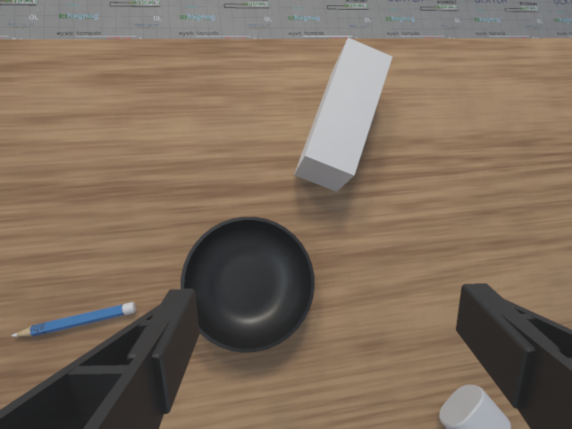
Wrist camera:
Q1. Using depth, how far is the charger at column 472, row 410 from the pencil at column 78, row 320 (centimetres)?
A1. roughly 33 cm

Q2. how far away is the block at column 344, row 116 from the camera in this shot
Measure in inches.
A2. About 13 in from the camera.

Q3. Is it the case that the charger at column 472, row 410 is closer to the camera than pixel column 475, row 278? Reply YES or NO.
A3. YES.

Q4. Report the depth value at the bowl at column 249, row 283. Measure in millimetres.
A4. About 324 mm from the camera.

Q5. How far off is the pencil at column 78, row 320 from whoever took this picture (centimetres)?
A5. 29 cm, roughly.

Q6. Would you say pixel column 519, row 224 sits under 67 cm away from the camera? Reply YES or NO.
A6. YES.

